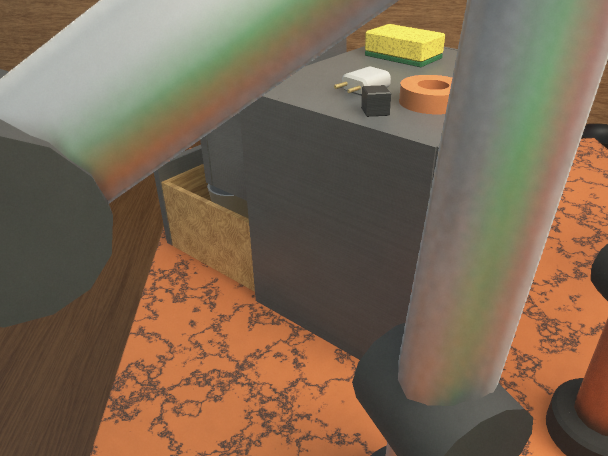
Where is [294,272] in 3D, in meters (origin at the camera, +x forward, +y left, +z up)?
(0.679, 0.012, -0.056)

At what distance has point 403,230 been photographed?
1.748ft

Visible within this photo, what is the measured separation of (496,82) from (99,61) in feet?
0.581

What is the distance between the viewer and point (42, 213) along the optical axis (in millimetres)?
241

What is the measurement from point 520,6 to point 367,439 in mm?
461

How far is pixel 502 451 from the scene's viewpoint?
38.2 cm

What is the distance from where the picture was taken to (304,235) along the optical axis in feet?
2.088

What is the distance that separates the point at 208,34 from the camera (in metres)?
0.220

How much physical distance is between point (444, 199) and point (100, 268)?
185 millimetres

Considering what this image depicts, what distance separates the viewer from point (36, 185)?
0.770 feet

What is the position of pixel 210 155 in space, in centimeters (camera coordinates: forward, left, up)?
(70.9, 12.0, 9.3)

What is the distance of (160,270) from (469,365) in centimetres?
58.9

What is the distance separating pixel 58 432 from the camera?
1505mm

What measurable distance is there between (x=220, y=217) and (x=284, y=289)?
137 millimetres

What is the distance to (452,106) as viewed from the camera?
0.944 feet

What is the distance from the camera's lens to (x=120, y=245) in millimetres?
2286

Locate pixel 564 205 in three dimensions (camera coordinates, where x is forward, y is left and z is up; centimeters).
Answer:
(98.0, -47.6, 4.1)
